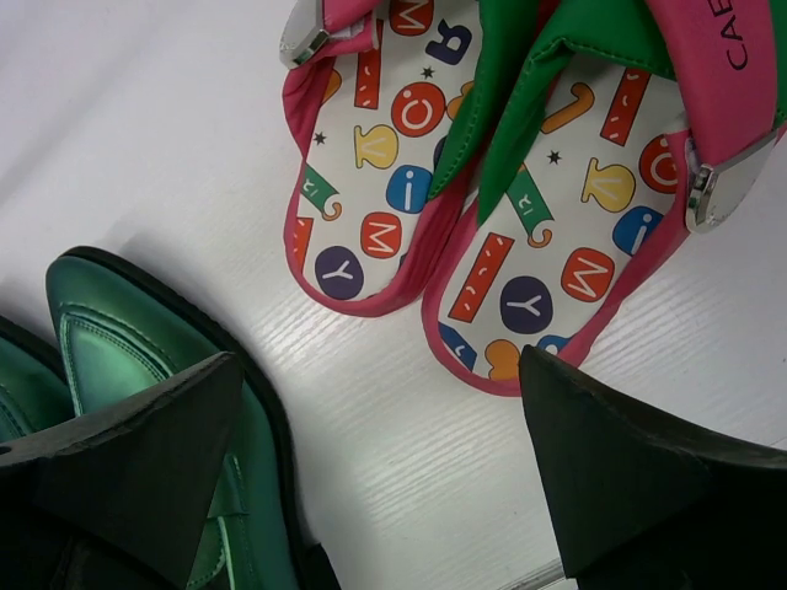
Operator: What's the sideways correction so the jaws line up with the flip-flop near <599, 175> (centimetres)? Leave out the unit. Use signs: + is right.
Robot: 9
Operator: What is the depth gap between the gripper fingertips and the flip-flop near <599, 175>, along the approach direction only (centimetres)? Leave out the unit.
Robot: 10
